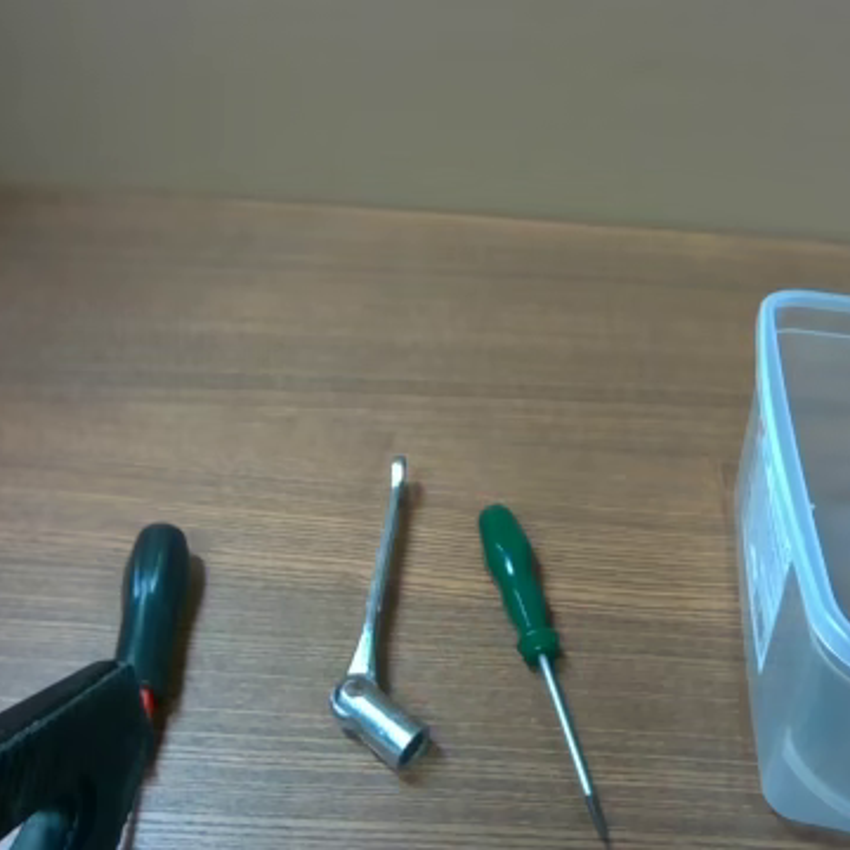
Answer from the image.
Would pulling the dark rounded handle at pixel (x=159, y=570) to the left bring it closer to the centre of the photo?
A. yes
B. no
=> B. no
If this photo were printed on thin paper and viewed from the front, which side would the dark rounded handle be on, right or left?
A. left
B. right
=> A. left
